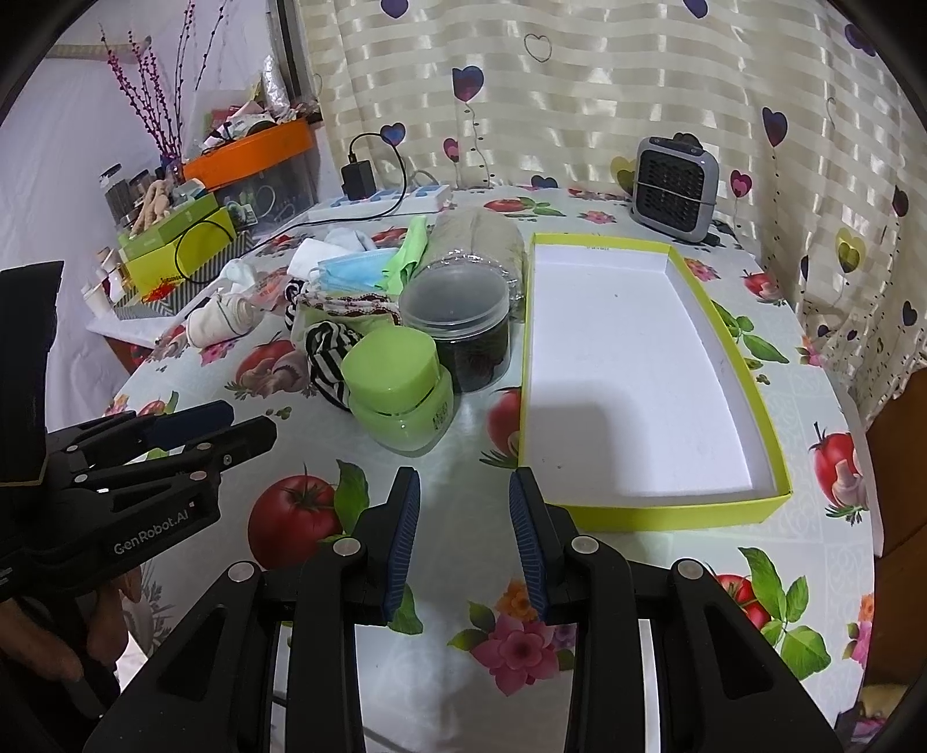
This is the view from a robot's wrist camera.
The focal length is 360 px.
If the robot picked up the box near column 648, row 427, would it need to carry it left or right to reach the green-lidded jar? left
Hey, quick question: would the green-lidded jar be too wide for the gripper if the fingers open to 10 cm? no
